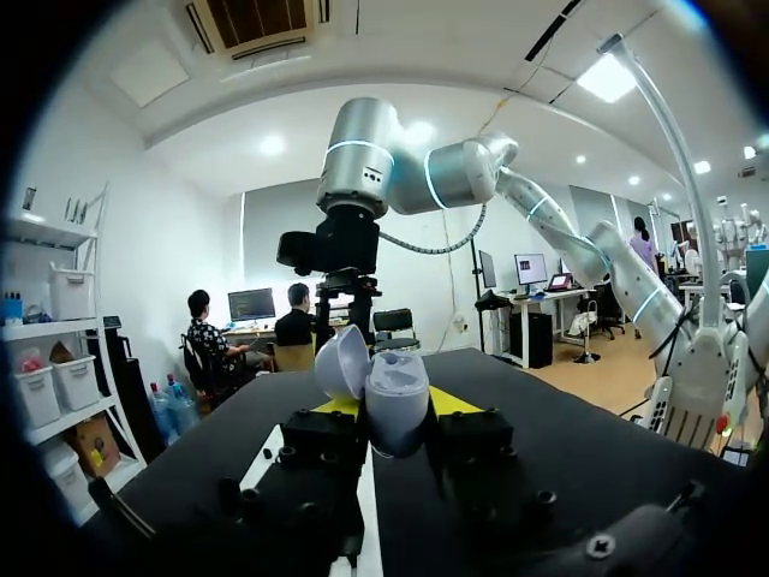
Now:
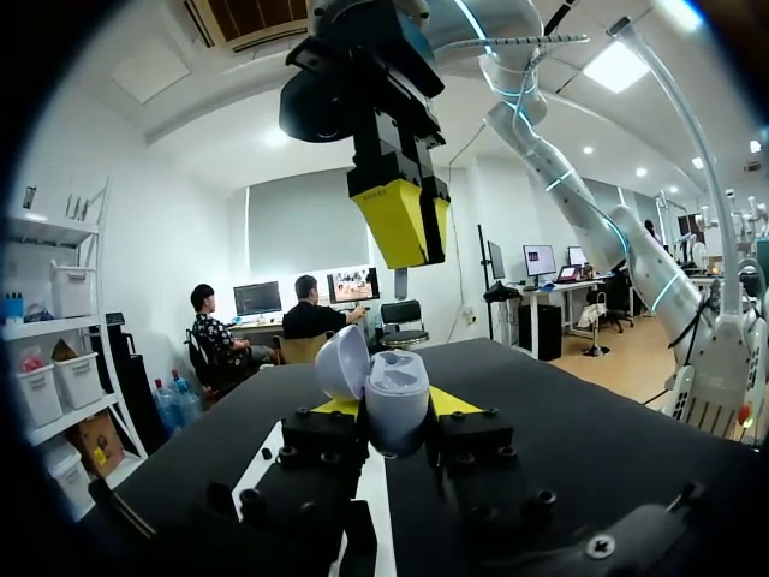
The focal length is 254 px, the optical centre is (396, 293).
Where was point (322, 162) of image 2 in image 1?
[316, 170]
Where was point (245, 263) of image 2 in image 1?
[240, 269]
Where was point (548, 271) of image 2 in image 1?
[539, 279]
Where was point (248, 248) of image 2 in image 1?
[242, 254]
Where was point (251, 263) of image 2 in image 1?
[246, 270]
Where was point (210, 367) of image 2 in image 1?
[205, 372]
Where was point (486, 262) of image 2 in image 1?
[477, 271]
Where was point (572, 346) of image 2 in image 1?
[563, 353]
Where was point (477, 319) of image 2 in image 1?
[469, 327]
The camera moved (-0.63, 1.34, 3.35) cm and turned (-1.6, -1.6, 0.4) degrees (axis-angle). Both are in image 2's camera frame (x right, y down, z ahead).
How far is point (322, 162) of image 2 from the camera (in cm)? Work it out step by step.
Match in image 1: (316, 170)
Lens distortion: too large to triangulate
Depth by eye: about 263.0 cm
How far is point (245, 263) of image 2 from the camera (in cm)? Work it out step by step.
Match in image 1: (240, 269)
Lens distortion: too large to triangulate
Depth by eye: about 279.3 cm
